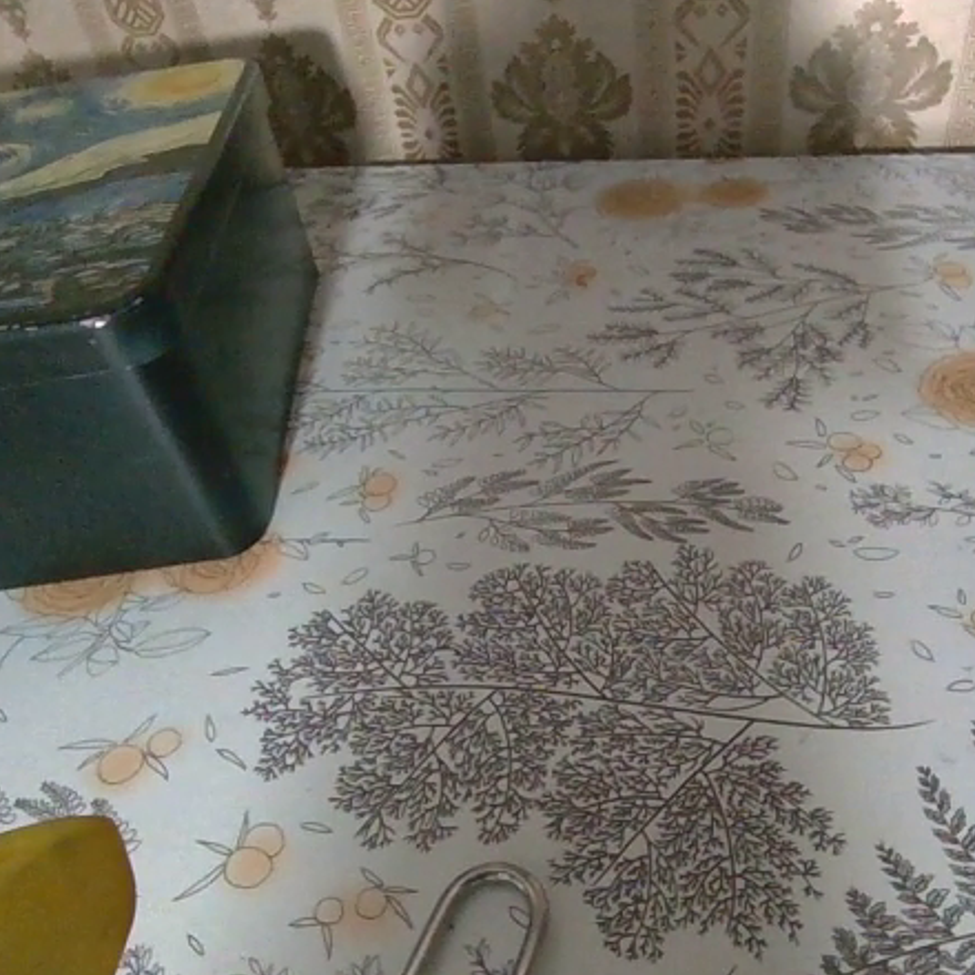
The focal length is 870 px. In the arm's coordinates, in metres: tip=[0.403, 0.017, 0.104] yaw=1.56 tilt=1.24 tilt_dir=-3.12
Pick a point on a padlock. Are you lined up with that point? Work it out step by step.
Padlock: pixel (470, 951)
Going straight down, the gripper lands: below the picture
Error right in the picture ≈ -0.026 m
Error up in the picture ≈ 0.023 m
Picture right, in the arm's axes = (cos(yaw), sin(yaw)) = (cos(1.56), sin(1.56)) = (0.011, 1.000)
Picture up, in the arm's axes = (-sin(yaw), cos(yaw)) = (-1.000, 0.011)
Move = error right × picture right + error up × picture up = -0.026 × (0.011, 1.000) + 0.023 × (-1.000, 0.011) = (-0.023, -0.026) m
New position = tip + move = (0.403, 0.017) + (-0.023, -0.026) = (0.380, -0.009) m
Length of the move = √((-0.023)² + (-0.026)²) = 0.035 m
Lined up (within 0.02 m)? 0.035 ≥ 0.02, so no
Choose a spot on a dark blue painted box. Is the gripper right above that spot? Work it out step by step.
Dark blue painted box: pixel (36, 329)
Going straight down, the gripper lands: below the picture
Error right in the picture ≈ -0.117 m
Error up in the picture ≈ 0.131 m
Picture right, in the arm's axes = (cos(yaw), sin(yaw)) = (cos(1.56), sin(1.56)) = (0.011, 1.000)
Picture up, in the arm's axes = (-sin(yaw), cos(yaw)) = (-1.000, 0.011)
Move = error right × picture right + error up × picture up = -0.117 × (0.011, 1.000) + 0.131 × (-1.000, 0.011) = (-0.132, -0.116) m
New position = tip + move = (0.403, 0.017) + (-0.132, -0.116) = (0.271, -0.099) m
Length of the move = √((-0.132)² + (-0.116)²) = 0.176 m
Lined up (within 0.02 m)? 0.176 ≥ 0.02, so no
